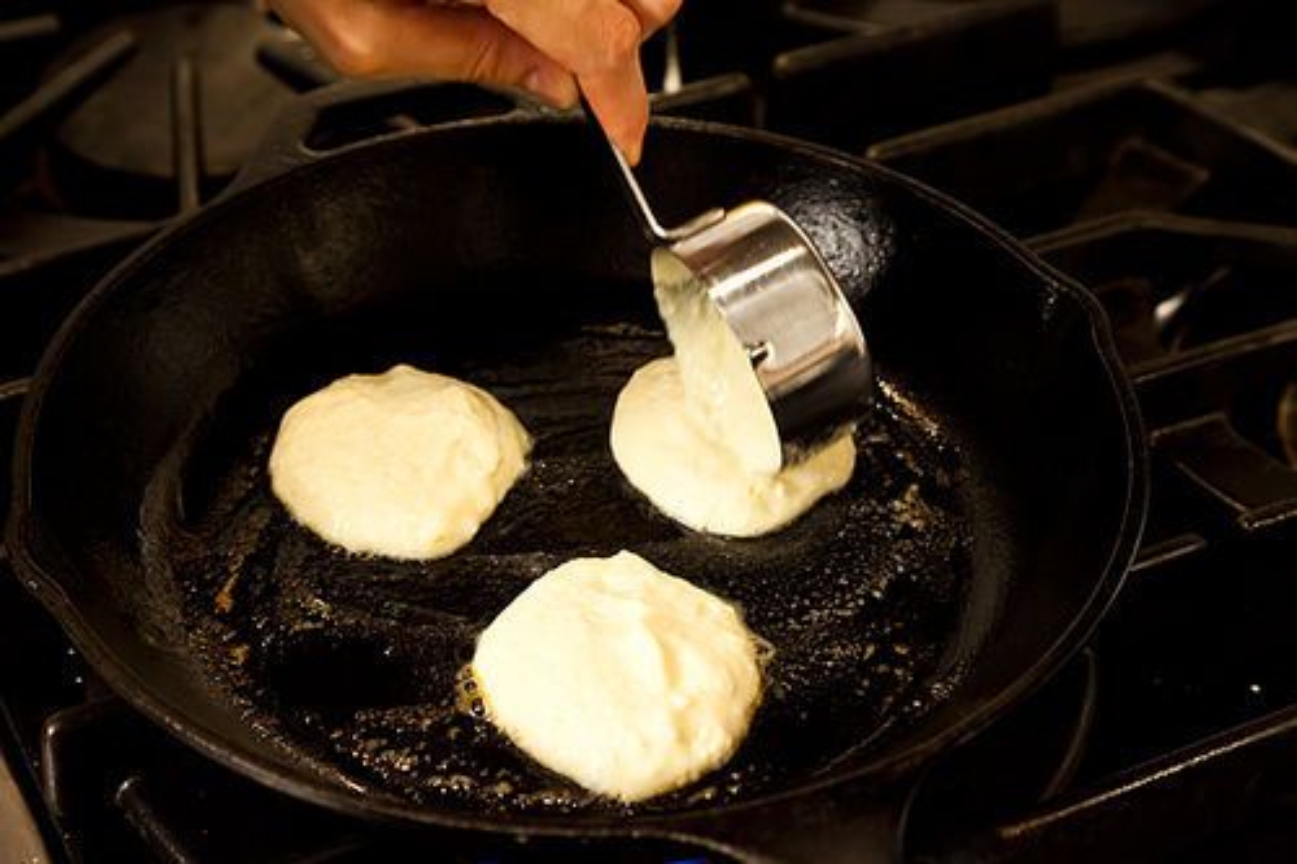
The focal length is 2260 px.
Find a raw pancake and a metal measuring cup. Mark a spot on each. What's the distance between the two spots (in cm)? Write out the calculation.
Raw pancake: pixel (621, 675), depth ≈ 55.3 cm
Metal measuring cup: pixel (769, 312), depth ≈ 57.4 cm
Difference in the image plane ≈ 9.7 cm
Depth difference = 57.4 − 55.3 = 2.1 cm
Total distance = √(difference in the image plane² + depth difference²) = √(9.7² + 2.1²) = 9.9 cm
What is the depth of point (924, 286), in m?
0.645
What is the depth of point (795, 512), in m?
0.606
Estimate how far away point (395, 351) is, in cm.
65.9
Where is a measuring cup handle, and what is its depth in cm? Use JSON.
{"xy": [642, 201], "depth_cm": 59.3}
